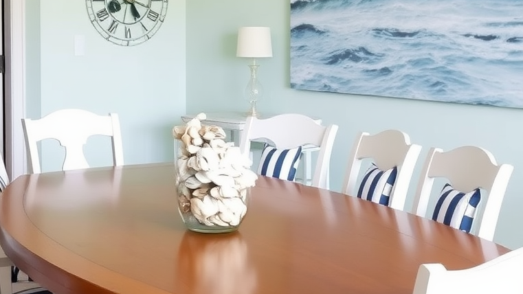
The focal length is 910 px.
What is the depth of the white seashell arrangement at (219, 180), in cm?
237.1
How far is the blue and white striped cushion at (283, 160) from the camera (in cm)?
358.7
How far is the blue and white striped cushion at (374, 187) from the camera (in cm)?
318.0
